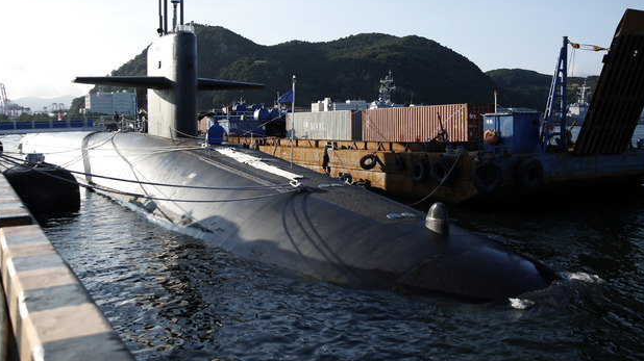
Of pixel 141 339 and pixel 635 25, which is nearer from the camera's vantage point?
pixel 141 339

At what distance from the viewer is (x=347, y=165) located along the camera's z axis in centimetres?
2614

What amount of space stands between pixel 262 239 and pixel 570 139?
20.0m

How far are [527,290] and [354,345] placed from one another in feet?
9.54

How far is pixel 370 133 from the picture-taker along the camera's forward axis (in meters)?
35.9

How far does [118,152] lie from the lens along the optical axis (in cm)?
1886

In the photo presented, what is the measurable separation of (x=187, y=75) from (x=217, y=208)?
6547 millimetres

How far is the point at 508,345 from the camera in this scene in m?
7.14

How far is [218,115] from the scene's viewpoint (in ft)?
154

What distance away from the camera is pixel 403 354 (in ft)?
23.1

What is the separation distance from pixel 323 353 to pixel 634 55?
19.2 meters

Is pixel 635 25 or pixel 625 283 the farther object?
pixel 635 25

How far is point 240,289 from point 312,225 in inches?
70.2

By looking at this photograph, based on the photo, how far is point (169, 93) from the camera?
1755 cm

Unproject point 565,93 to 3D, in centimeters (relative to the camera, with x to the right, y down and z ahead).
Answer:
(1023, -368, 2237)

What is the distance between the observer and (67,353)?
3.14 metres

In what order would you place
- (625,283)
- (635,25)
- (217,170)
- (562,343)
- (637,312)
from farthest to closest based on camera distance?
1. (635,25)
2. (217,170)
3. (625,283)
4. (637,312)
5. (562,343)

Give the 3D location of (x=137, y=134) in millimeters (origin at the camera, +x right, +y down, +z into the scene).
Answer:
(-7120, -1769, 20653)

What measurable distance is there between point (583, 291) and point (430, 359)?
3.86 metres

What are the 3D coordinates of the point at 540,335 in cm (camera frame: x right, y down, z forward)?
(300, 213, 740)

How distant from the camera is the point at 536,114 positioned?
22.2m

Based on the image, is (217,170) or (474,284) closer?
(474,284)

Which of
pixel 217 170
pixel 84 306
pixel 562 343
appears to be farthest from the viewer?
pixel 217 170
